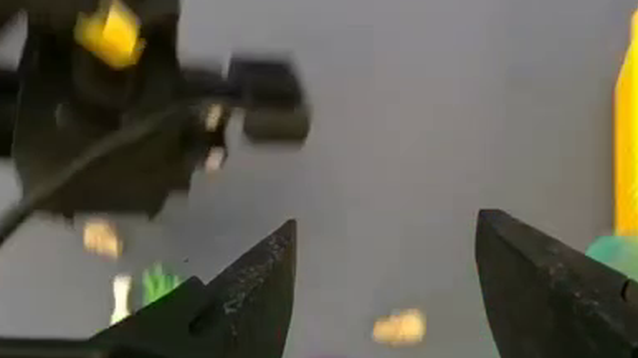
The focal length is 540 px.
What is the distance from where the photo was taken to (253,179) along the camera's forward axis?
319mm

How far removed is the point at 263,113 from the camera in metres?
0.240

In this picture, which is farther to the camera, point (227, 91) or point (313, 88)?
point (313, 88)

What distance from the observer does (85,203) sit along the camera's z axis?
7.67 inches

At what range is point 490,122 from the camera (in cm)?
33.3

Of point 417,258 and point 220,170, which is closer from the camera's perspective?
point 417,258

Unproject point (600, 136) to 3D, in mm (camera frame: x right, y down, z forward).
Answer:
(174, -27, 325)

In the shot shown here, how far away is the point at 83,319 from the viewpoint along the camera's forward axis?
0.283 metres

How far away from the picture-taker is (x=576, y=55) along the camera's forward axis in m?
0.355

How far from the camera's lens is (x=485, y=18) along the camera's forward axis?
1.228ft

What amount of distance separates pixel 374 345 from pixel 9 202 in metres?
0.226

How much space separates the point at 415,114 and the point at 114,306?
20.6cm

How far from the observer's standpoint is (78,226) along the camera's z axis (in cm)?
30.7

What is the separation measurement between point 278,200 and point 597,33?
25.1 cm

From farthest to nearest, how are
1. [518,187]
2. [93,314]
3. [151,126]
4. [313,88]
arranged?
[313,88], [518,187], [93,314], [151,126]

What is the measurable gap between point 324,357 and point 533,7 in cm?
28.3

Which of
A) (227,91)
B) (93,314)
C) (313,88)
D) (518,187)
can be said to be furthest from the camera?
(313,88)

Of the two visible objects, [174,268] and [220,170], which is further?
[220,170]

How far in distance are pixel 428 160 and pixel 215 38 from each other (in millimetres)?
174

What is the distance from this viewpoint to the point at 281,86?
253 mm

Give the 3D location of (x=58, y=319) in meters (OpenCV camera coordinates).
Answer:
(-0.135, 0.073, 0.283)

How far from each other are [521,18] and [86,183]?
12.42 inches

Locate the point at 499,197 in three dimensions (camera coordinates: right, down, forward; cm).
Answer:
(10.4, 1.0, 30.8)
